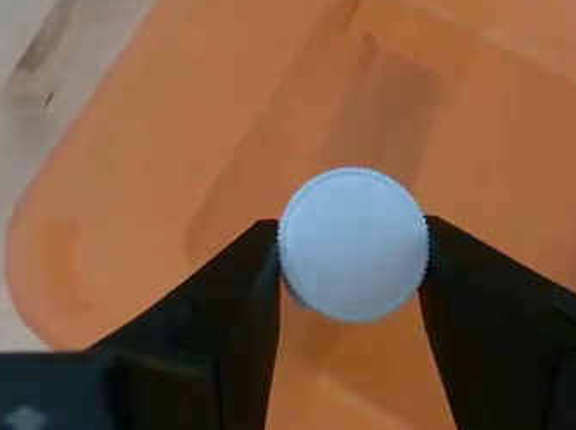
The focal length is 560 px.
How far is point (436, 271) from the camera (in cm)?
9.1
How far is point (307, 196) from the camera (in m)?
0.097
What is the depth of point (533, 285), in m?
0.073
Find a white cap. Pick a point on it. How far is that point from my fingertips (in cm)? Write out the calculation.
Where the fingertips would meet: pixel (346, 243), depth ≈ 11.0 cm
White cap: pixel (352, 228), depth ≈ 9.5 cm
Forward = object depth - fingertip depth = 9.5 - 11.0 = -1.5 cm
Right of the fingertips ≈ 0.0 cm
Down from the fingertips ≈ -0.5 cm
Total distance = sqrt(forward^2 + right^2 + down^2) = sqrt((-1.5)^2 + 0.0^2 + (-0.5)^2) = 1.6 cm
